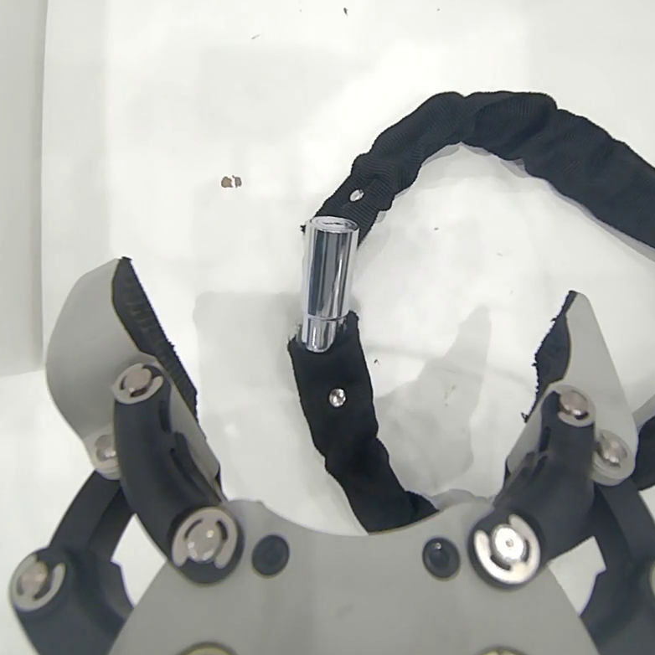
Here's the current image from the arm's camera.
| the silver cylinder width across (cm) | 1.7 |
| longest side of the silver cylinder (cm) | 4.9 |
